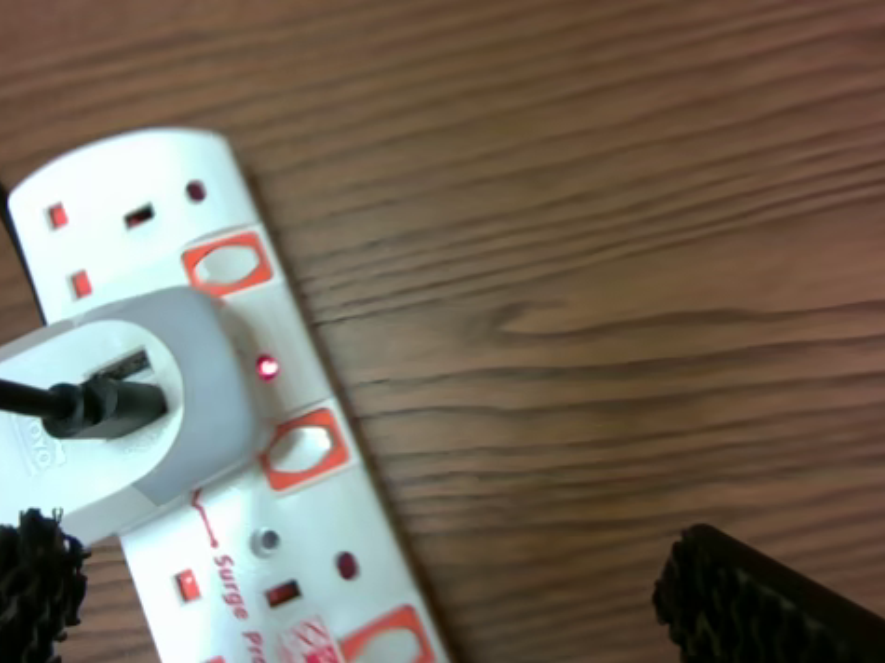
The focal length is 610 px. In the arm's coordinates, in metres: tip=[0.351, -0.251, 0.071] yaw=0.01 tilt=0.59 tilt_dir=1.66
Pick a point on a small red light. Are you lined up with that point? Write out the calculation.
Small red light: at (267, 364)
Going straight down, the gripper lands at: (399, 498)
Offset right in the picture ≈ -0.034 m
Offset up in the picture ≈ 0.036 m
Picture right, in the arm's axes = (cos(yaw), sin(yaw)) = (cos(0.01), sin(0.01)) = (1.000, 0.010)
Picture up, in the arm's axes = (-sin(yaw), cos(yaw)) = (-0.010, 1.000)
Move = offset right · picture right + offset up · picture up = -0.034 · (1.000, 0.010) + 0.036 · (-0.010, 1.000) = (-0.034, 0.036) m
Target = tip + move = (0.351, -0.251) + (-0.034, 0.036) = (0.317, -0.215) m
Distance to move = √((-0.034)² + 0.036²) = 0.050 m
Lined up (within 0.02 m)? 0.050 ≥ 0.02, so no
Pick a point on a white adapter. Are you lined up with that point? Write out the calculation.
White adapter: at (151, 338)
Going straight down, the gripper lands at: (399, 498)
Offset right in the picture ≈ -0.051 m
Offset up in the picture ≈ 0.039 m
Picture right, in the arm's axes = (cos(yaw), sin(yaw)) = (cos(0.01), sin(0.01)) = (1.000, 0.010)
Picture up, in the arm's axes = (-sin(yaw), cos(yaw)) = (-0.010, 1.000)
Move = offset right · picture right + offset up · picture up = -0.051 · (1.000, 0.010) + 0.039 · (-0.010, 1.000) = (-0.051, 0.038) m
Target = tip + move = (0.351, -0.251) + (-0.051, 0.038) = (0.300, -0.213) m
Distance to move = √((-0.051)² + 0.038²) = 0.064 m
Lined up (within 0.02 m)? 0.064 ≥ 0.02, so no
